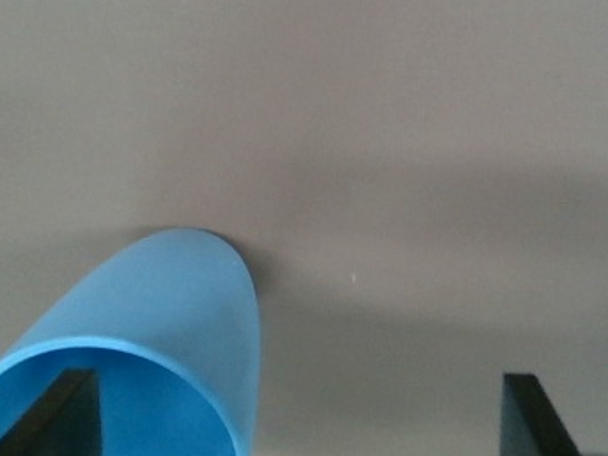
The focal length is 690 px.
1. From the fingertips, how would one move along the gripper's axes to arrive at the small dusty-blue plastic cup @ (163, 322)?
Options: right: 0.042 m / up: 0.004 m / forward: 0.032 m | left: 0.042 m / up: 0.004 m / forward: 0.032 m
left: 0.042 m / up: 0.004 m / forward: 0.032 m
